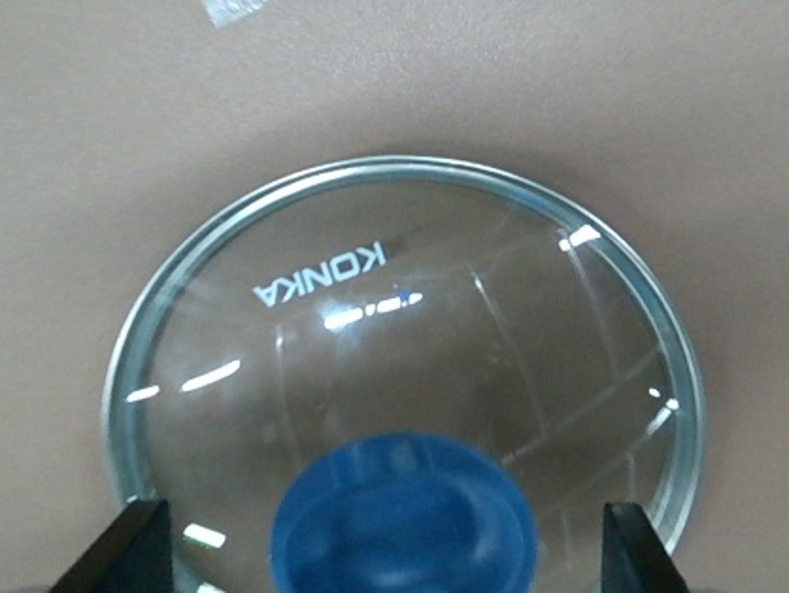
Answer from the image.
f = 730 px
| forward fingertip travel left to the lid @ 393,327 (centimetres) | 5.1 |
